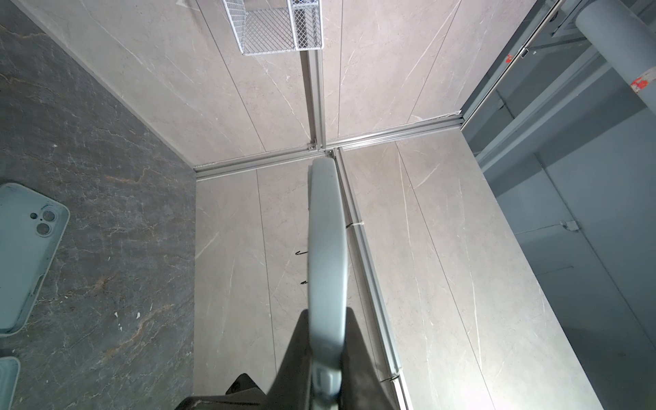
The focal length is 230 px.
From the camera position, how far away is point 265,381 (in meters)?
0.58

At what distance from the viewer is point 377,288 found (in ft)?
2.07

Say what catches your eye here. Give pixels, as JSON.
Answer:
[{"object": "empty pale blue case", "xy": [28, 255]}]

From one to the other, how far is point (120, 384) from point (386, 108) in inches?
32.51

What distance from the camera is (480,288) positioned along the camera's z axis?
2.125ft

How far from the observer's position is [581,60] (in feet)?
5.50

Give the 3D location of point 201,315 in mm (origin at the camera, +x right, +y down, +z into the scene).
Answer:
(-350, 314, 634)

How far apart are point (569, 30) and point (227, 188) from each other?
223.3 centimetres

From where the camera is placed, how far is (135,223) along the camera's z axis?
1.476 feet

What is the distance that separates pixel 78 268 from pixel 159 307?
0.18 meters

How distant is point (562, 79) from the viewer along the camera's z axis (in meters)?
1.81

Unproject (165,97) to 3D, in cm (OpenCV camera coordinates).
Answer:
(-37.0, -20.6, 52.1)

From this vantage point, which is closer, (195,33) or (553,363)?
(195,33)

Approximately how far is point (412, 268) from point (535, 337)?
34.1 centimetres

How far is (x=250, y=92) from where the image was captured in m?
0.56

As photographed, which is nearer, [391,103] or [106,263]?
[106,263]

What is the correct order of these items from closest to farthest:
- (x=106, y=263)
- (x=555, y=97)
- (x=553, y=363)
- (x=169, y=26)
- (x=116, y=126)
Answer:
(x=106, y=263) → (x=169, y=26) → (x=116, y=126) → (x=553, y=363) → (x=555, y=97)

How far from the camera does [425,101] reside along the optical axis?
738 mm
